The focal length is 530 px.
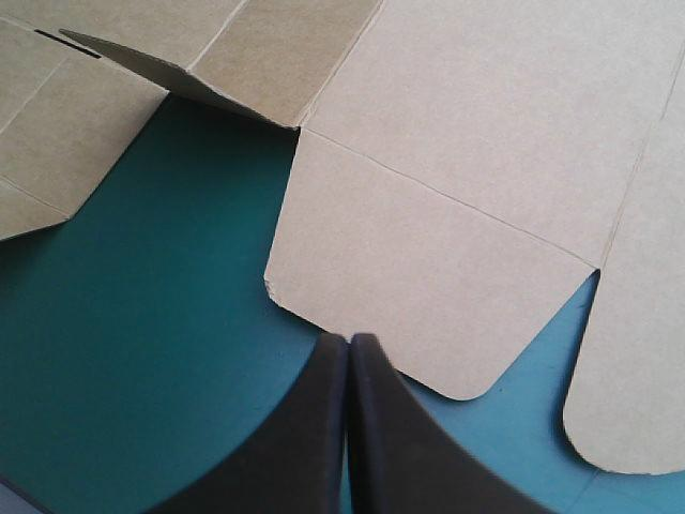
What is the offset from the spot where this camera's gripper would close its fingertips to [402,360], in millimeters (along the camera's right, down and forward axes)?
(30, 33, 145)

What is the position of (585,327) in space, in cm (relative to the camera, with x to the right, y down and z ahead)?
(12.3, 4.8, 26.9)

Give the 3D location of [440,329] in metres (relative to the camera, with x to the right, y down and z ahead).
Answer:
(0.051, 0.050, 0.272)

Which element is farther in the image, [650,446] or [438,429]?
[650,446]

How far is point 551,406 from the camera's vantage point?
0.841 ft

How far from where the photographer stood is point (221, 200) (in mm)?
311

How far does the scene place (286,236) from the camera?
298mm

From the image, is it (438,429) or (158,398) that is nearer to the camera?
(438,429)

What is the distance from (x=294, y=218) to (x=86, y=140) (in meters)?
0.14

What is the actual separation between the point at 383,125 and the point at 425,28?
8.4 cm

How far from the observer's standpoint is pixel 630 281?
0.910ft

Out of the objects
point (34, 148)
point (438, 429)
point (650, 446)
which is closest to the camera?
point (438, 429)

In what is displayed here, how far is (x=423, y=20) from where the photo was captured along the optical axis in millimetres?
358

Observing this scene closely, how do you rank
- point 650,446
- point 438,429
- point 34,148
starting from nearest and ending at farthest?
point 438,429
point 650,446
point 34,148

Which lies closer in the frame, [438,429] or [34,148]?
[438,429]

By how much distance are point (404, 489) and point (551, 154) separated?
282mm

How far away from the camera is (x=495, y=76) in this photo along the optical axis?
0.34 meters

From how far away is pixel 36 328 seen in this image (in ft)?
0.94

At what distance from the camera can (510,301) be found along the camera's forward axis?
276 millimetres

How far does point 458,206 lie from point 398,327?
0.08 metres

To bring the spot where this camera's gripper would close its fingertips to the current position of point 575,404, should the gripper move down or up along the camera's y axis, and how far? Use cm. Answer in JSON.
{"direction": "down", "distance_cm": 5.0}

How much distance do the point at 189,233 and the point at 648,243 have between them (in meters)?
0.25

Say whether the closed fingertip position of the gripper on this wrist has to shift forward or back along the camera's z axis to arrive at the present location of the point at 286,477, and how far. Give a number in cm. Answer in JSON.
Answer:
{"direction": "back", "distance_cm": 5.6}

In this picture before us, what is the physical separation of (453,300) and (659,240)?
0.380 feet

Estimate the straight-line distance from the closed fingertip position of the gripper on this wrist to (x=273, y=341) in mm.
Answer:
160

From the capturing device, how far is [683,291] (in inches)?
10.76

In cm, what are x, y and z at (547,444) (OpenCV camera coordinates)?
(9.7, 10.0, 25.0)
